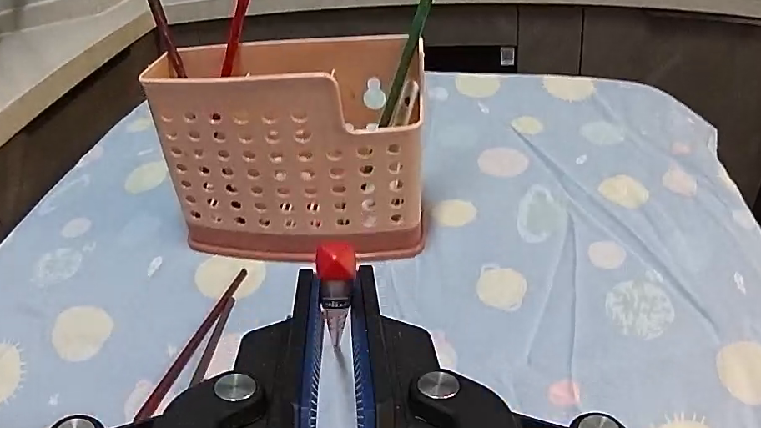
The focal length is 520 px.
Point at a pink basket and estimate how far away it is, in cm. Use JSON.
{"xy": [289, 153], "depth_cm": 33.5}
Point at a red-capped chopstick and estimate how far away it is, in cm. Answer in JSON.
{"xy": [335, 295], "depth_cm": 11.9}
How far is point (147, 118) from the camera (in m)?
0.621
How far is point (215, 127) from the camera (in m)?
0.334
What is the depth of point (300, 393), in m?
0.081
